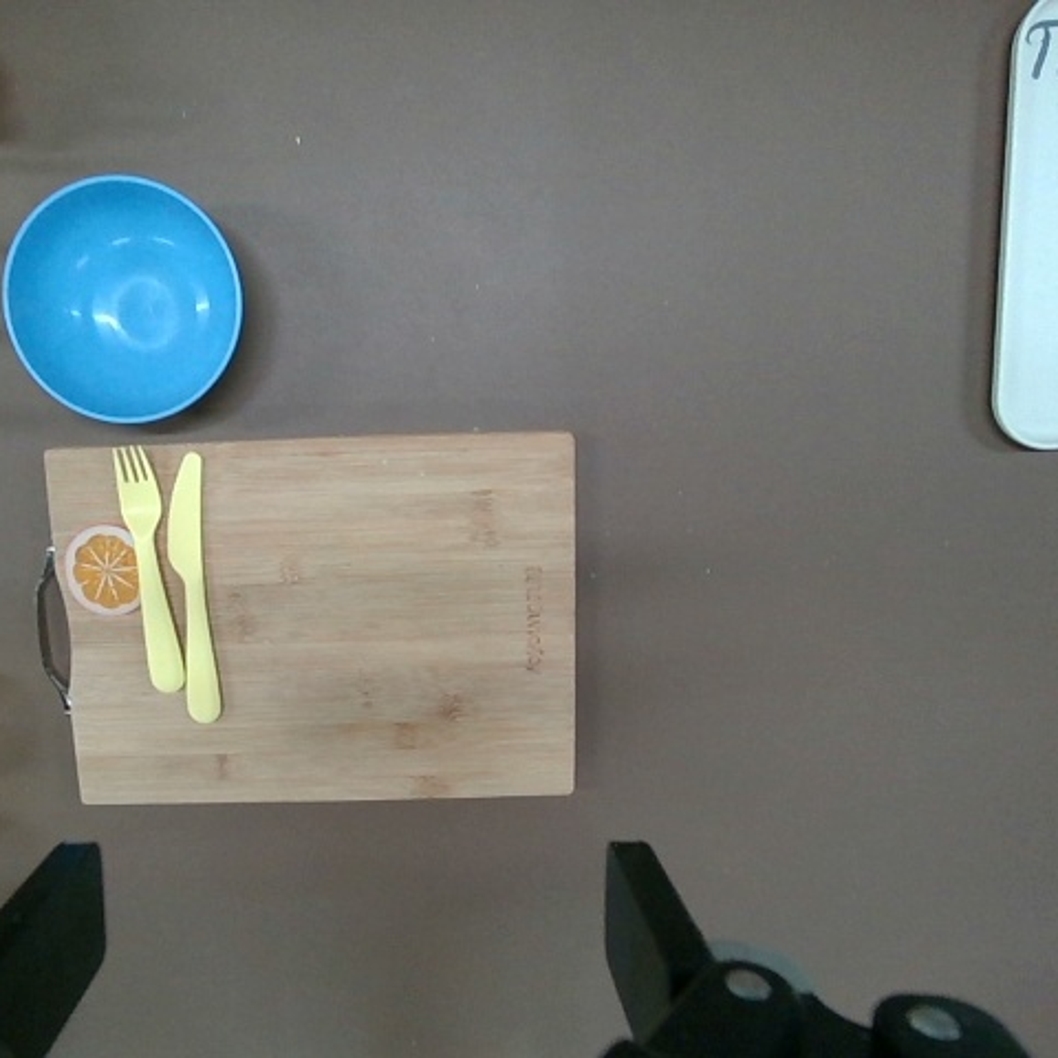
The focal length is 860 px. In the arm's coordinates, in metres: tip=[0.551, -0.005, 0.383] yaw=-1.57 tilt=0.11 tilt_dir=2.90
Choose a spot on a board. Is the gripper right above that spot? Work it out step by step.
Board: pixel (325, 616)
Where the gripper would land: (410, 520)
Error right in the image ≈ -0.055 m
Error up in the image ≈ -0.061 m
Image right, in the arm's axes = (cos(yaw), sin(yaw)) = (cos(-1.57), sin(-1.57)) = (0.001, -1.000)
Image up, in the arm's axes = (-sin(yaw), cos(yaw)) = (1.000, 0.001)
Move = error right × image right + error up × image up = -0.055 × (0.001, -1.000) + (-0.061) × (1.000, 0.001) = (-0.061, 0.055) m
Goal = tip + move = (0.551, -0.005) + (-0.061, 0.055) = (0.490, 0.050) m
Length of the move = √((-0.061)² + 0.055²) = 0.082 m
Lined up (within 0.02 m)? 0.082 ≥ 0.02, so no
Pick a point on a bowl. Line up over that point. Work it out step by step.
Bowl: pixel (122, 298)
Where the gripper would land: (410, 520)
Error right in the image ≈ -0.170 m
Error up in the image ≈ 0.136 m
Image right, in the arm's axes = (cos(yaw), sin(yaw)) = (cos(-1.57), sin(-1.57)) = (0.001, -1.000)
Image up, in the arm's axes = (-sin(yaw), cos(yaw)) = (1.000, 0.001)
Move = error right × image right + error up × image up = -0.170 × (0.001, -1.000) + 0.136 × (1.000, 0.001) = (0.136, 0.170) m
Goal = tip + move = (0.551, -0.005) + (0.136, 0.170) = (0.687, 0.165) m
Length of the move = √(0.136² + 0.170²) = 0.218 m
Lined up to begin with (within 0.02 m)? 0.218 ≥ 0.02, so no
